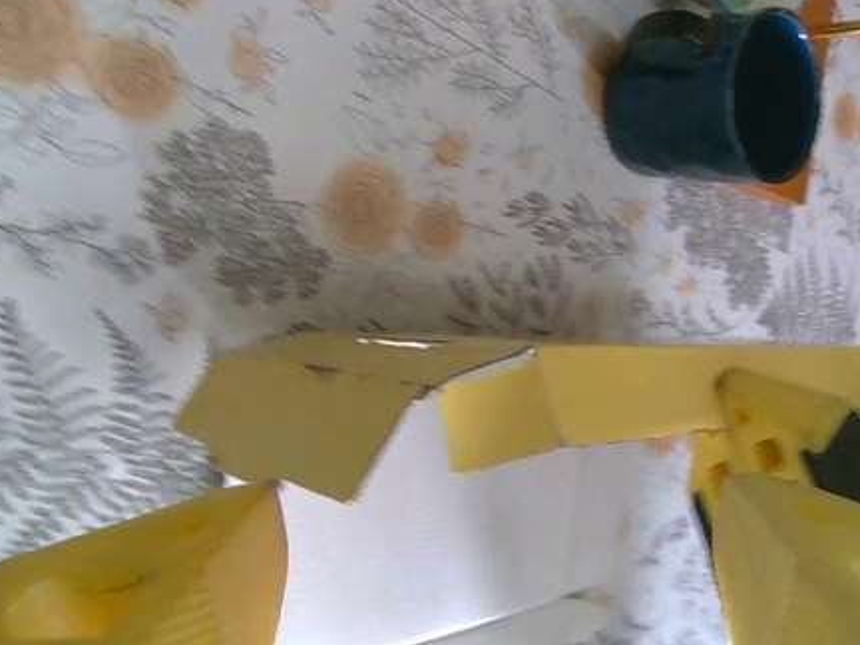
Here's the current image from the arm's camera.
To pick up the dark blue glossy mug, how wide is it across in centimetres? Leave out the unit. 8
